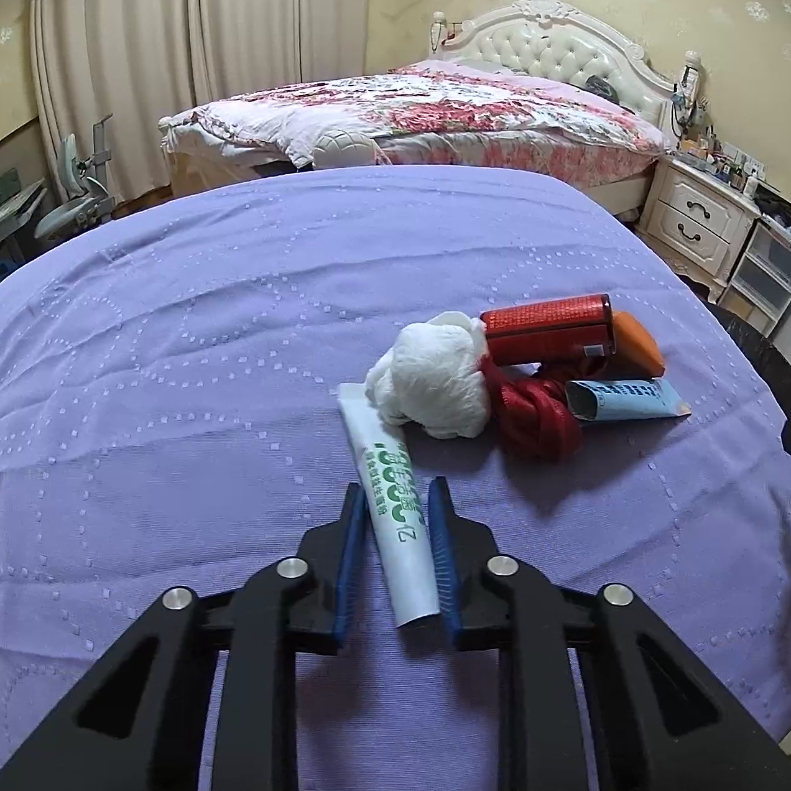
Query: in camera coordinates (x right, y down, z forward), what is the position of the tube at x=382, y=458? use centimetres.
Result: (-0.4, 1.9, 12.3)
